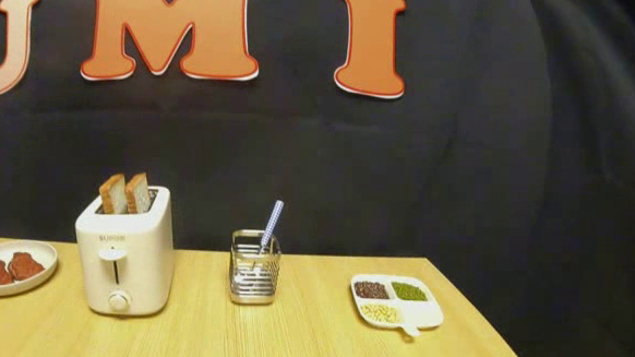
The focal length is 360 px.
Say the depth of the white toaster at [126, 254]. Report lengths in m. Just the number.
0.397

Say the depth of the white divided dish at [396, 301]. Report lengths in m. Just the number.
0.559

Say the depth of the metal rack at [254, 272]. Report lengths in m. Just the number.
0.532

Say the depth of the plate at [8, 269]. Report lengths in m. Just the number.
0.444

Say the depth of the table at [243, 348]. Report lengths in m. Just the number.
0.412

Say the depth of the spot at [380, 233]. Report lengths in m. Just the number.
0.791

